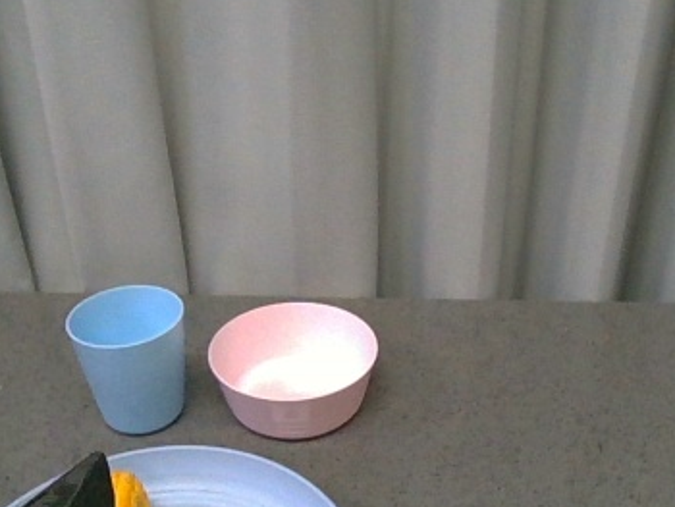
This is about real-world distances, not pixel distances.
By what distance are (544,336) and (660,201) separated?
0.166m

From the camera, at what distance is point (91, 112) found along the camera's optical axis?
612mm

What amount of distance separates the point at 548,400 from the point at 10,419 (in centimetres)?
39.0

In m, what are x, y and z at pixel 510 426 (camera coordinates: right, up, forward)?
(0.120, -0.121, 0.528)

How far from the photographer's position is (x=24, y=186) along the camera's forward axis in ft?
2.216

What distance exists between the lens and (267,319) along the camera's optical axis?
23.19 inches

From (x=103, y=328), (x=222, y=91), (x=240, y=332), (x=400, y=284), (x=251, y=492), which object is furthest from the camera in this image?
(x=400, y=284)

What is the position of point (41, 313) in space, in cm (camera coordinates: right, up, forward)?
(-26.1, -5.3, 67.8)

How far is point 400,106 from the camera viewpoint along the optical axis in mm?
644

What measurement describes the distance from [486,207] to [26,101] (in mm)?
390

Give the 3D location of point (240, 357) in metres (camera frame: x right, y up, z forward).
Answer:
(-0.073, -0.078, 0.572)

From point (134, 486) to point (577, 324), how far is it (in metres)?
0.393

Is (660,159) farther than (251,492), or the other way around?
(660,159)

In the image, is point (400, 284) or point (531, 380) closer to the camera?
point (531, 380)

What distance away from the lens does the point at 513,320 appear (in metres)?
0.655

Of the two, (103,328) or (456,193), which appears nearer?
(103,328)

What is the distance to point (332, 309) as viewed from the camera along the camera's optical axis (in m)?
0.591

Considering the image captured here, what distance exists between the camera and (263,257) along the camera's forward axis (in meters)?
0.684

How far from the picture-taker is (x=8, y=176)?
67.3cm

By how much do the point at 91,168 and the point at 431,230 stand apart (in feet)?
0.951

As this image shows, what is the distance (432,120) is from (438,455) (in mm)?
273

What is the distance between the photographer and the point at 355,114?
2.057 feet

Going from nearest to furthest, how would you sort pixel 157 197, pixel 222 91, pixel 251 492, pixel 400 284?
pixel 251 492 → pixel 222 91 → pixel 157 197 → pixel 400 284
